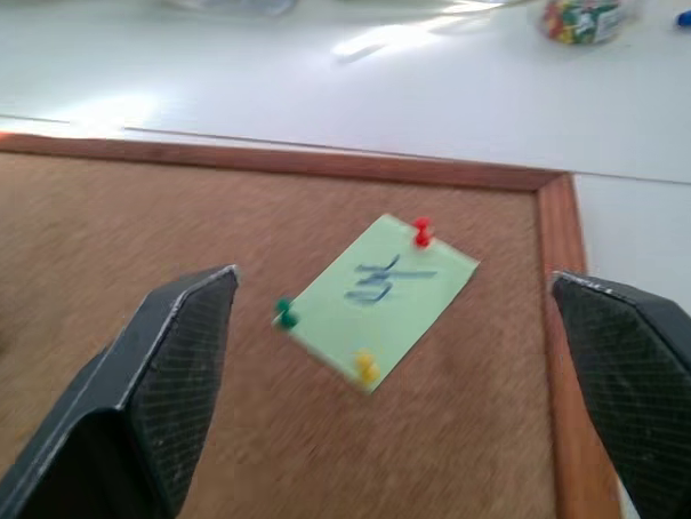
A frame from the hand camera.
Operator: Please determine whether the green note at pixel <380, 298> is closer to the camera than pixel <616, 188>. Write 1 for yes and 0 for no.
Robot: 1
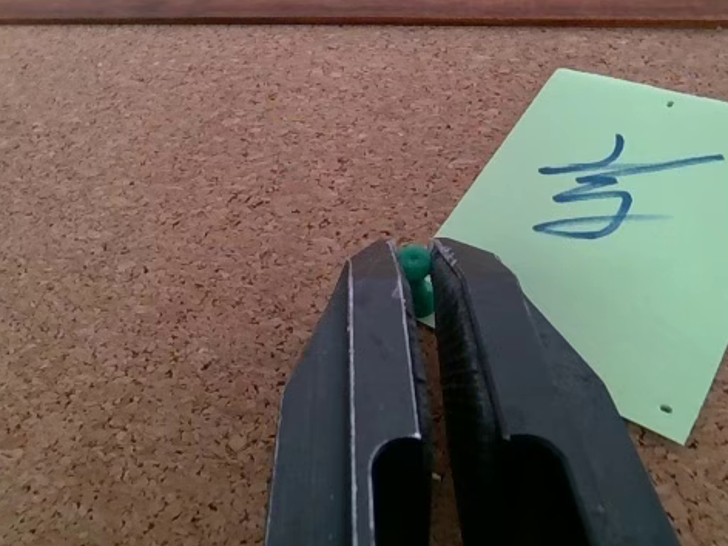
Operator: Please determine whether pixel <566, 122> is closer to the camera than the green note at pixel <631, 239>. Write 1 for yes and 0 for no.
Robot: 0
